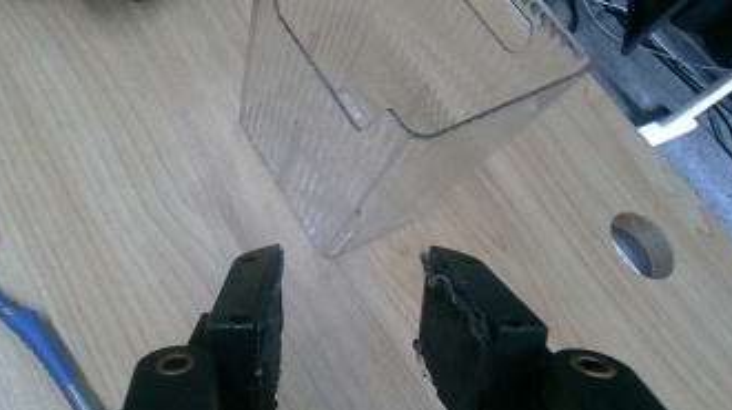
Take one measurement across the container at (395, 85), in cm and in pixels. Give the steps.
Actual size ≈ 13.8 cm
Edges: (245, 128), (520, 128)
Size in pixels = 520 − 245 = 275 px
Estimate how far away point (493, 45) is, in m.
0.21
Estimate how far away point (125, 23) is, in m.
0.28
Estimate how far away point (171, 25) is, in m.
0.29
